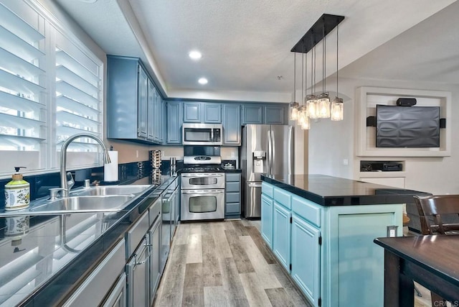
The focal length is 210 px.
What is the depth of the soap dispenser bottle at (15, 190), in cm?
103.8
